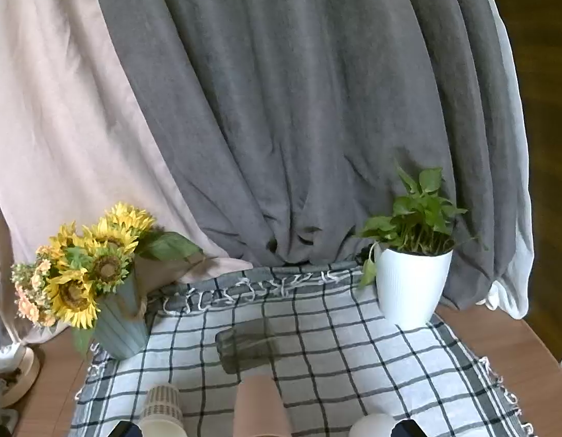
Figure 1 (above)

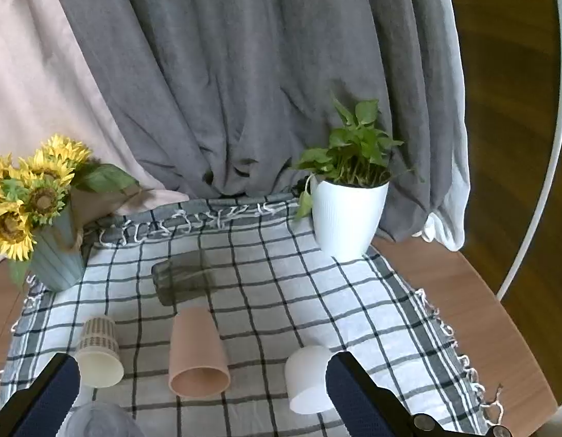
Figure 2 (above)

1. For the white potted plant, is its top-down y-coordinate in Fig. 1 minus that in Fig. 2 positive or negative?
positive
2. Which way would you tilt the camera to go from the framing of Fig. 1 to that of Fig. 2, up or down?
down
